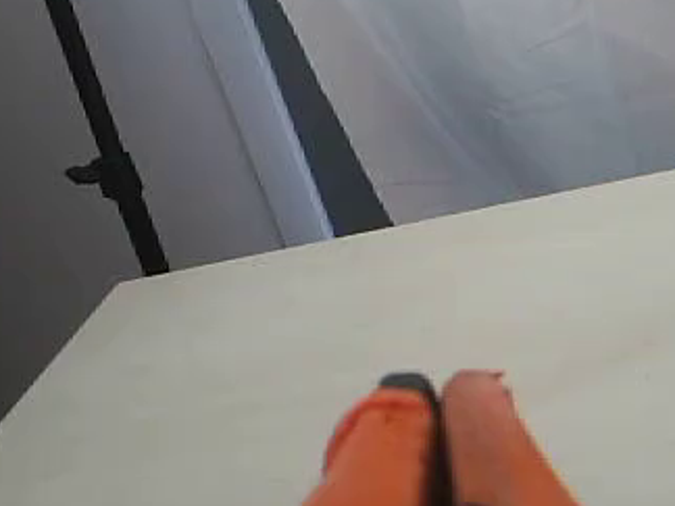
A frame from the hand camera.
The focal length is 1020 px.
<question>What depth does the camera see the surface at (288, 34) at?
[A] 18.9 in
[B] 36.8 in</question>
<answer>B</answer>
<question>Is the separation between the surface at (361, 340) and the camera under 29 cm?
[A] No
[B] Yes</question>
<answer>A</answer>
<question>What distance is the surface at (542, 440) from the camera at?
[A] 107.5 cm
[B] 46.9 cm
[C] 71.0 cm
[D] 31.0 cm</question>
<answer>B</answer>
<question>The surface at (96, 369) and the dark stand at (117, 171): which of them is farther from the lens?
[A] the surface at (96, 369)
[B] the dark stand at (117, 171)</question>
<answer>B</answer>
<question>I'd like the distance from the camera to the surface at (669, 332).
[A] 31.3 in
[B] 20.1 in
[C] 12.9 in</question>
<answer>B</answer>
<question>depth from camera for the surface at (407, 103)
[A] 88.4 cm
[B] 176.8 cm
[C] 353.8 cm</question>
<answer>A</answer>
